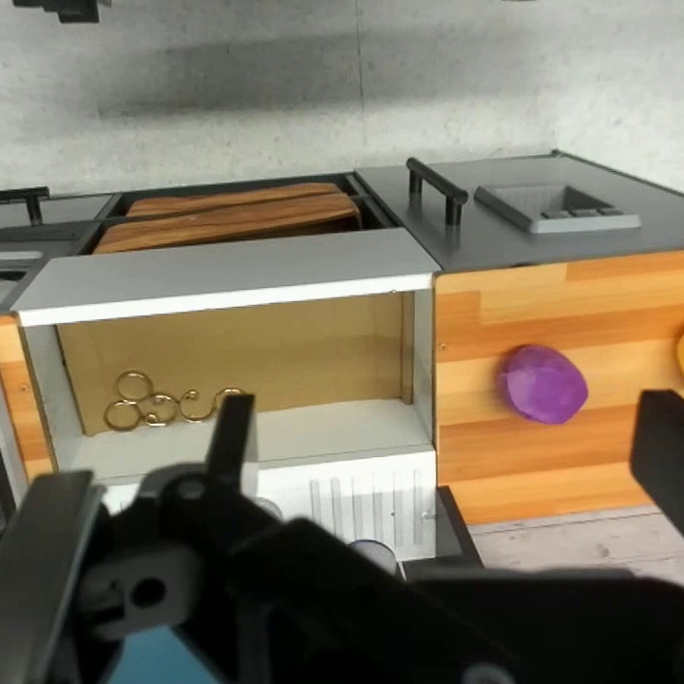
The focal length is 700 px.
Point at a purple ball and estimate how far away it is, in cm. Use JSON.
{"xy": [544, 388], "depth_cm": 55.2}
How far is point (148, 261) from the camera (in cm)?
65.5
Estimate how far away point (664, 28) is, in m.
1.06
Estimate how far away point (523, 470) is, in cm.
61.4
